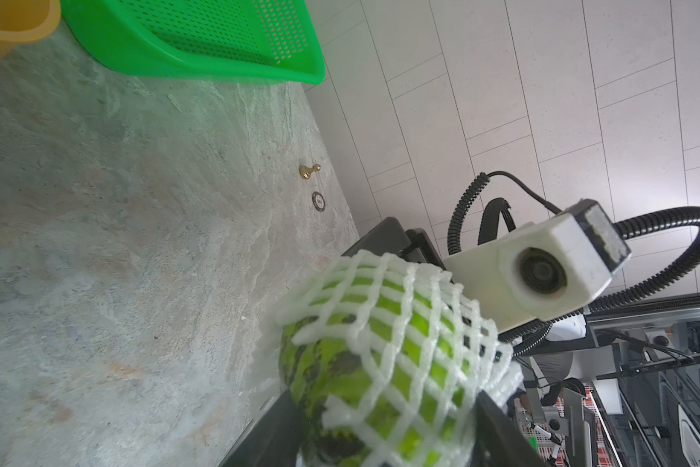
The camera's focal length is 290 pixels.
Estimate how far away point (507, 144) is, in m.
0.606
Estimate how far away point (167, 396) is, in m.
0.267
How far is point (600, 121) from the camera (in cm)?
54.4
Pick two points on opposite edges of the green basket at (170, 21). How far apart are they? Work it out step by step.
True span: about 33.1 cm
Opposite edges: (68, 24), (312, 24)
Span in pixels = 312 - 68 = 244 px
